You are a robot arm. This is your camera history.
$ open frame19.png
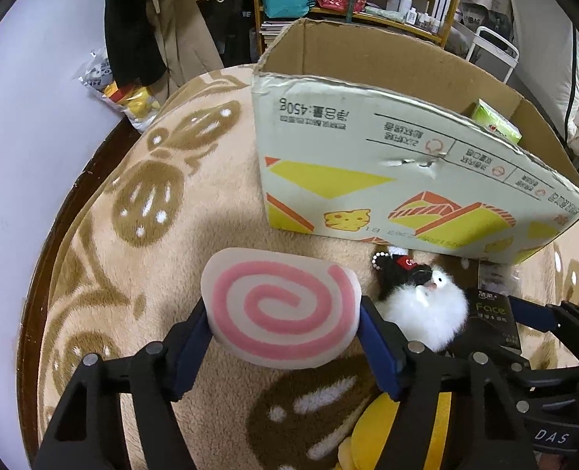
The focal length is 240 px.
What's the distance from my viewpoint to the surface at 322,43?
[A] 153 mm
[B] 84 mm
[A]
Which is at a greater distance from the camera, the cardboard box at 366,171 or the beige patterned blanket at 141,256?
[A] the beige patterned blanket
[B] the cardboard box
[A]
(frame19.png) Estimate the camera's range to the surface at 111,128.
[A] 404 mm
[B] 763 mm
[B]
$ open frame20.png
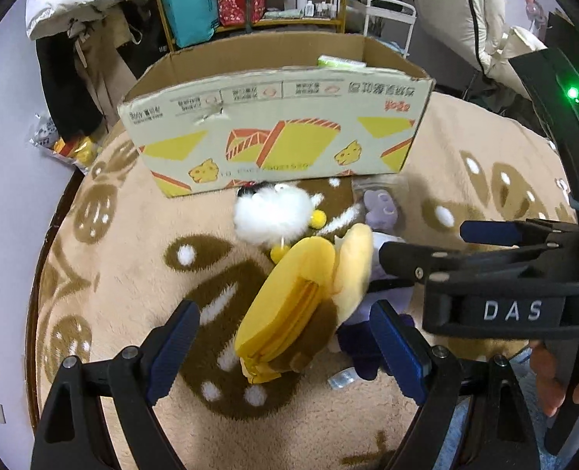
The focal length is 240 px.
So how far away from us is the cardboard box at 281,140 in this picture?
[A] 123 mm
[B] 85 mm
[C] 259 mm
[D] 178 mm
[D]
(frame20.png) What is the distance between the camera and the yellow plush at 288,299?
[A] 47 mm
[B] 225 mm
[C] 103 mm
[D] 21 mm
[C]
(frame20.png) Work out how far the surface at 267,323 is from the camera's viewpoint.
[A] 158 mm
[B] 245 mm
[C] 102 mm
[C]
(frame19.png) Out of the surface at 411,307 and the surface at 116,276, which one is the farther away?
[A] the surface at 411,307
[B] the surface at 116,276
[B]
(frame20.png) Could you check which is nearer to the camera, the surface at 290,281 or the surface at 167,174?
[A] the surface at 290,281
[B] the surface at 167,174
[A]
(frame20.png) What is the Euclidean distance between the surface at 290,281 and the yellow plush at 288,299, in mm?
9 mm.
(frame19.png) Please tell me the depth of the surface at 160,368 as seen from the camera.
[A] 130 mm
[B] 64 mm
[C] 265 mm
[B]
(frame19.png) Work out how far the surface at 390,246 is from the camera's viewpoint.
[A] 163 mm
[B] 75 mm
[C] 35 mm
[A]
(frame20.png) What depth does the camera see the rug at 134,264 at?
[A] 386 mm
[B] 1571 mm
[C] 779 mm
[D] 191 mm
[D]
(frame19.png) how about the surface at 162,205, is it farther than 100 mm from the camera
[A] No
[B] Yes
[B]
